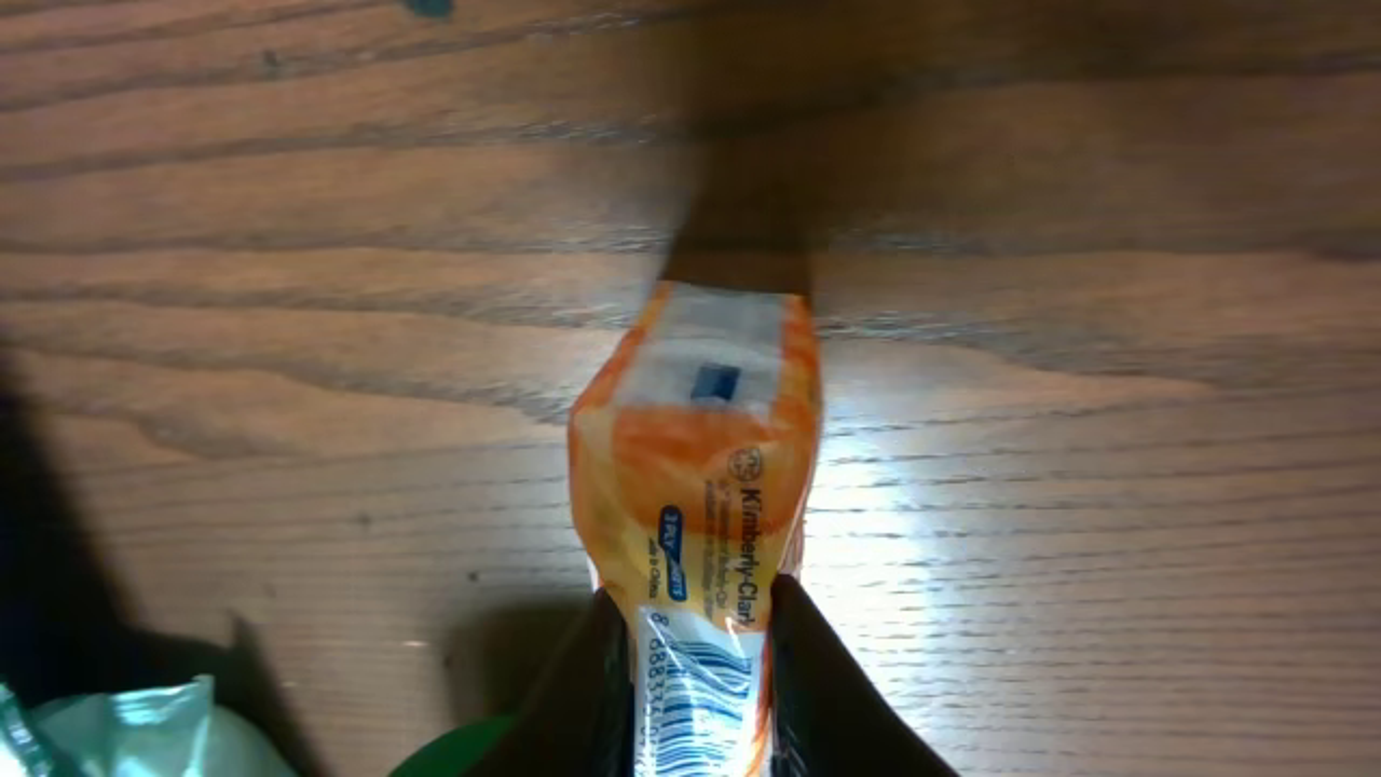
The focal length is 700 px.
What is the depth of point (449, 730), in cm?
17.7
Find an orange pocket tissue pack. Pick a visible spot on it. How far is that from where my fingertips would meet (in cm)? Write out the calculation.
Where the fingertips would meet: at (682, 642), depth: about 9.5 cm
Orange pocket tissue pack: at (698, 409), depth: about 8.2 cm
Forward = object depth - fingertip depth = 8.2 - 9.5 = -1.3 cm
Right of the fingertips: about 0.2 cm
Down from the fingertips: about -3.2 cm
Total distance = sqrt(forward^2 + right^2 + down^2) = sqrt((-1.3)^2 + 0.2^2 + (-3.2)^2) = 3.5 cm
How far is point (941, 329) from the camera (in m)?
0.116
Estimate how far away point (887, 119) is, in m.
0.105
